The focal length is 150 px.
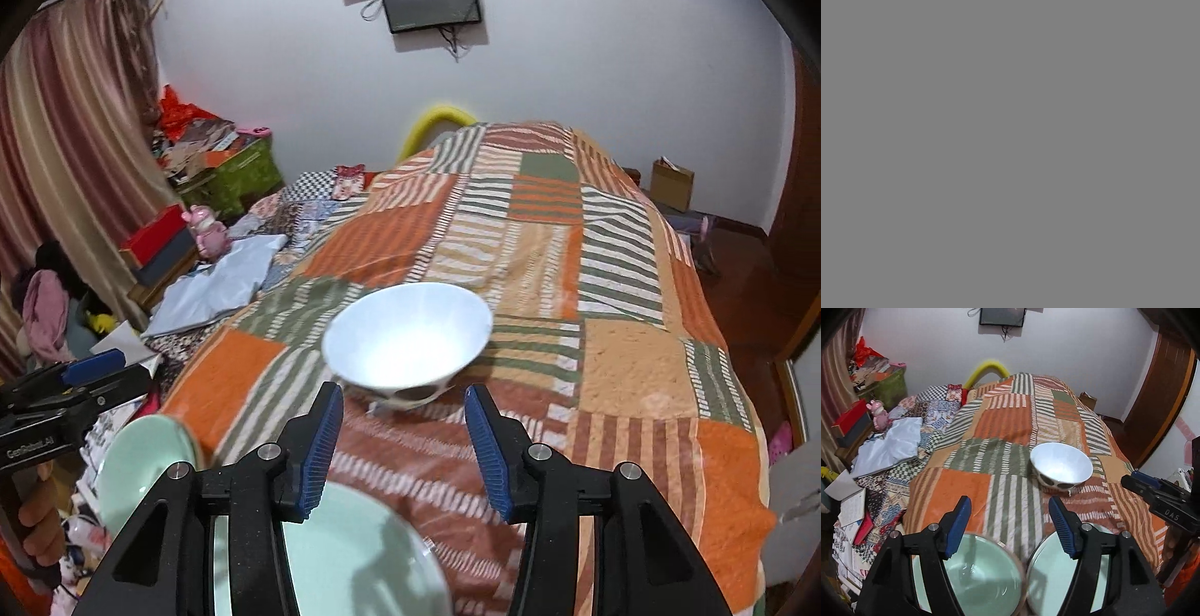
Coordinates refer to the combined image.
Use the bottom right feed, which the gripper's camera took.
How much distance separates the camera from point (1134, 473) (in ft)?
0.58

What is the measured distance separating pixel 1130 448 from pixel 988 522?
2174 mm

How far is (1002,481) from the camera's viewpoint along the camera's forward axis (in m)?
0.30

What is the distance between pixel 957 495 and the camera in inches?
10.53

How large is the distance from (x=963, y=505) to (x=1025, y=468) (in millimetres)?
245

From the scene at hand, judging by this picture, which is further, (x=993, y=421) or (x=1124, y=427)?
(x=1124, y=427)

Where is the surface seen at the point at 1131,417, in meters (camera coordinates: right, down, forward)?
(1.893, -0.683, 1.626)

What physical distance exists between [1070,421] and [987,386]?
0.54 meters

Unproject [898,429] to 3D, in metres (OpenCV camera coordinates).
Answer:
(-0.601, -0.169, 0.596)

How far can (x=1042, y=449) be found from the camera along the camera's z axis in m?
0.34

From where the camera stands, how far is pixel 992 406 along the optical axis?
0.53m

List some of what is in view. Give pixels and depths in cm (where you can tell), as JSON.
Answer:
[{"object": "red box", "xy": [849, 419]}, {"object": "mint-green plate", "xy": [1055, 575], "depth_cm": 16.9}, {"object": "white bowl", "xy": [1061, 464], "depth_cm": 35.0}, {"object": "wooden door", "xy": [1157, 402]}, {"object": "pale cloth", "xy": [890, 445], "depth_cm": 49.3}, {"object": "striped patchwork blanket", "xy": [1006, 421], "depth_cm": 43.8}]

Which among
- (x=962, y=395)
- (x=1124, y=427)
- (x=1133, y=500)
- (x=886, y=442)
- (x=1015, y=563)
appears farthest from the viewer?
(x=1124, y=427)

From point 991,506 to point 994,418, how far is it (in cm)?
28.8

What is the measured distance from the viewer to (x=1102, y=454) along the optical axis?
43.6cm

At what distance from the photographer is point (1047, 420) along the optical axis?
491 millimetres

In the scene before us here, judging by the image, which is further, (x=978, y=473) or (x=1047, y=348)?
(x=1047, y=348)

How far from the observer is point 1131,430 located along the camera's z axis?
166.6 centimetres
